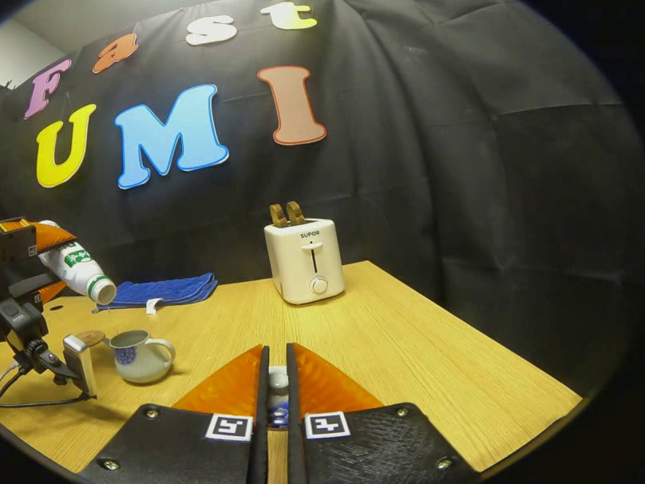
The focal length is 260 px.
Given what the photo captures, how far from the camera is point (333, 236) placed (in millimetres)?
481

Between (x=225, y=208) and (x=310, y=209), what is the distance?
242 mm

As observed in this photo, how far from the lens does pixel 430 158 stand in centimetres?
58.4

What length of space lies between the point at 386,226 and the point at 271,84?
60.3cm

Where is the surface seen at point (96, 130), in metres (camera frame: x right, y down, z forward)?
(-0.740, -0.442, 0.526)

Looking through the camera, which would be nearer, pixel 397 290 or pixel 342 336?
pixel 342 336

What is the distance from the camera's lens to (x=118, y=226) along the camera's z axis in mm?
598

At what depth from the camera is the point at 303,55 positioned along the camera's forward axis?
2.155 feet

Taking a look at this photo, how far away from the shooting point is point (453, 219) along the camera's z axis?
21.82 inches

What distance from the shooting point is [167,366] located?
244mm

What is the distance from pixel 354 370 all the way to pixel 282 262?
10.85 inches

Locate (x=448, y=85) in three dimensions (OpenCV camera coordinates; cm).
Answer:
(36.2, -45.1, 49.2)

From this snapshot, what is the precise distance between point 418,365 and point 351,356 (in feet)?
0.273

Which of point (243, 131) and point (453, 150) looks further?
point (243, 131)

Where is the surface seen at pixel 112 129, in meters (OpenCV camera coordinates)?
(-0.663, -0.430, 0.547)

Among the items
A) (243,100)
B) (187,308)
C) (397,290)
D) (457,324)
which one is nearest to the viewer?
(457,324)

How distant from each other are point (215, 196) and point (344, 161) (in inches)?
15.56

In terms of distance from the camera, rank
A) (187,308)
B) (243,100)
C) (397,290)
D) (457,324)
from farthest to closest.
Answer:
(243,100)
(187,308)
(397,290)
(457,324)

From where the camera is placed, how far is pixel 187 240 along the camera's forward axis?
659 millimetres

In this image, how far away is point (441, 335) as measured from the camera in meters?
0.283

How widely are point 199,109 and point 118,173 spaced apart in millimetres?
347

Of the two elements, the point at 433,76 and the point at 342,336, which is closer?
the point at 342,336

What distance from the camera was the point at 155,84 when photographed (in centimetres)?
56.1
